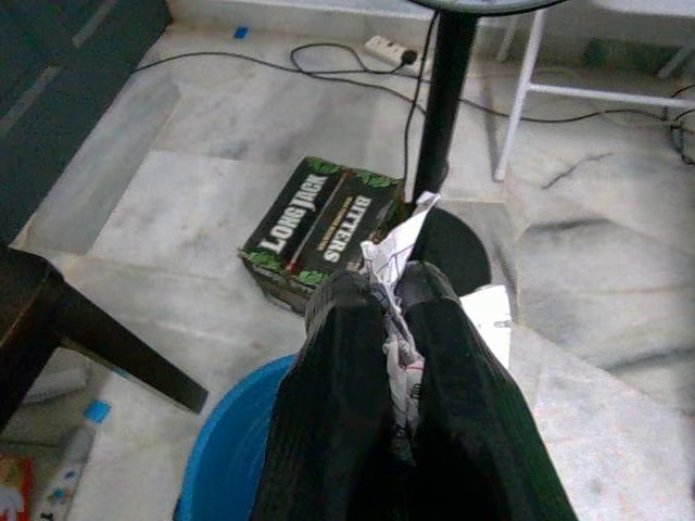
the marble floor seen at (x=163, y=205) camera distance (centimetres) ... 88.2
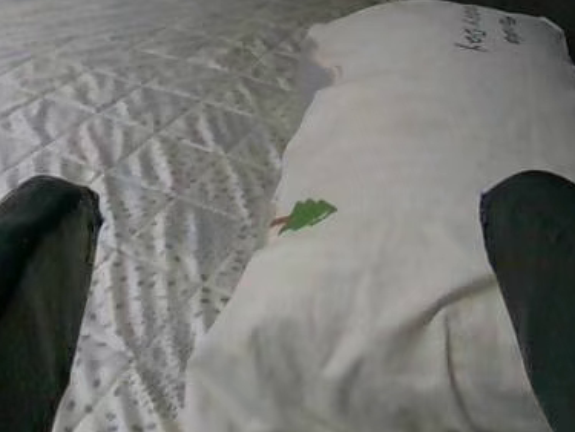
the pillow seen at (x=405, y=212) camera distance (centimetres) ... 44.5
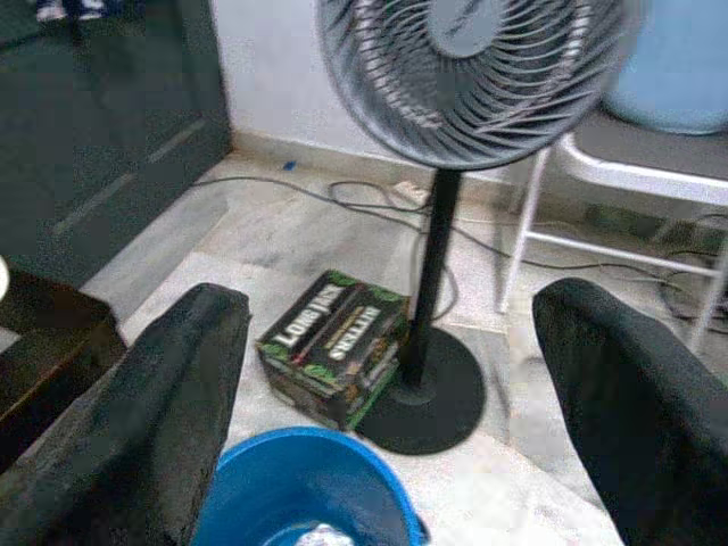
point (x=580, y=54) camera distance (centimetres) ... 35.4
